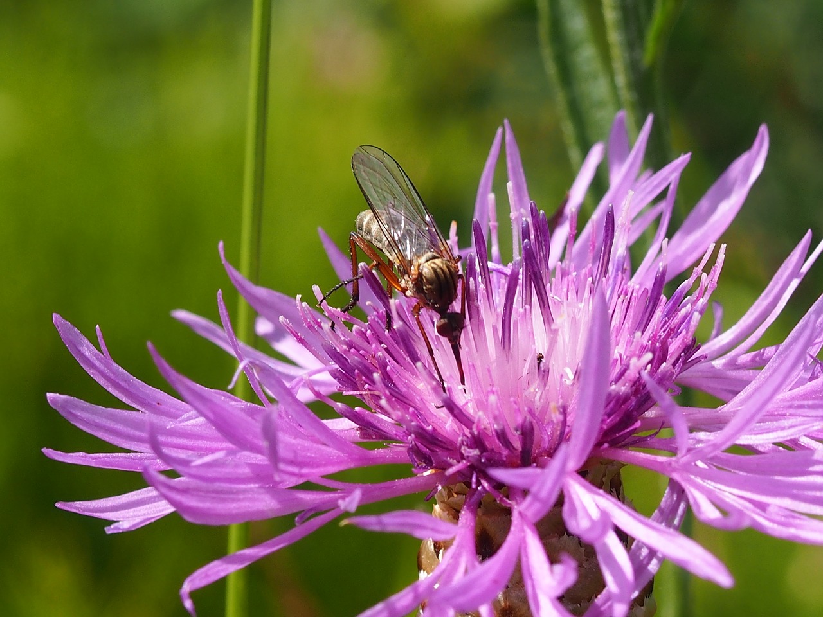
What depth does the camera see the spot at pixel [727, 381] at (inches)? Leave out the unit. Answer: 2.4
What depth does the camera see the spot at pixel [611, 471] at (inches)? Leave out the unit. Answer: 2.1
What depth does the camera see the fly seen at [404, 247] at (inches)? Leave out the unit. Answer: 2.6
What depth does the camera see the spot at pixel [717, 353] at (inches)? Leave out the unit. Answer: 2.4
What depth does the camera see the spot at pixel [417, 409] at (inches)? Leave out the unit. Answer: 2.2
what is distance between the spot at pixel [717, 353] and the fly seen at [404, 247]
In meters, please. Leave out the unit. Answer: 0.015
